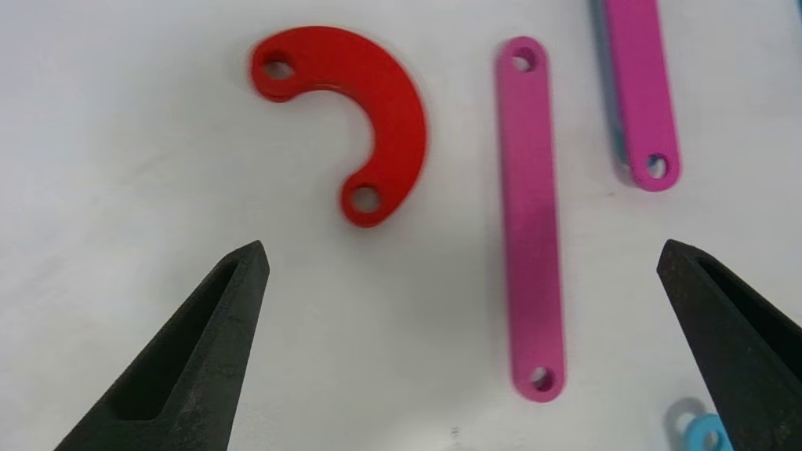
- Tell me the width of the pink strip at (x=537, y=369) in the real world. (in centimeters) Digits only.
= 1.9
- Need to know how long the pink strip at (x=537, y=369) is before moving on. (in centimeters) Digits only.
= 12.8
